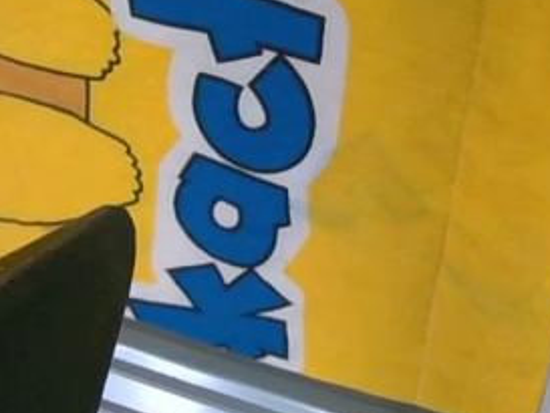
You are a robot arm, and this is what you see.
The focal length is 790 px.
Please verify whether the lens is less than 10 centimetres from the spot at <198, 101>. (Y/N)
N
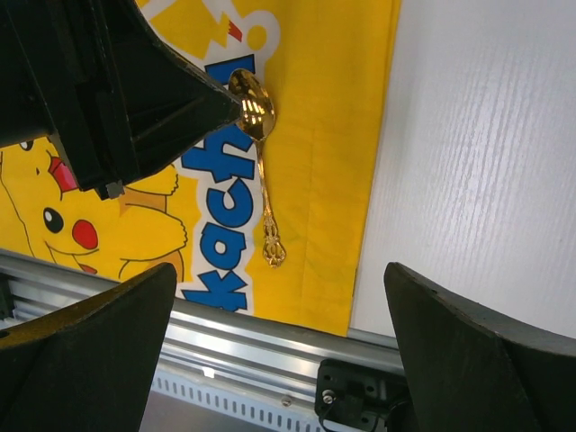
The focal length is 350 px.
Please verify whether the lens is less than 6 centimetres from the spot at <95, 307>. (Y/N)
N
